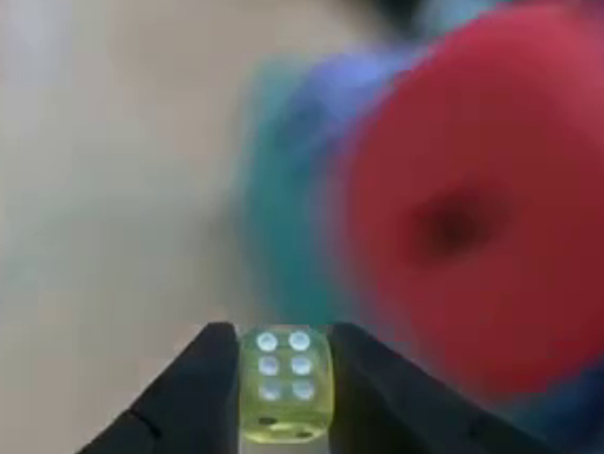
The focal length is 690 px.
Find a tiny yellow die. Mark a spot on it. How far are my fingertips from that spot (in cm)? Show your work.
Where the fingertips would meet: pixel (279, 356), depth ≈ 10.9 cm
Tiny yellow die: pixel (285, 382), depth ≈ 10.3 cm
Forward = object depth - fingertip depth = 10.3 - 10.9 = -0.6 cm
Right of the fingertips ≈ 0.0 cm
Down from the fingertips ≈ 0.3 cm
Straight-line distance = √(forward² + right² + down²) = √((-0.6)² + 0.0² + 0.3²) = 0.7 cm
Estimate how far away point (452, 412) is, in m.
0.073
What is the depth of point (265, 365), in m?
0.105
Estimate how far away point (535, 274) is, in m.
0.154
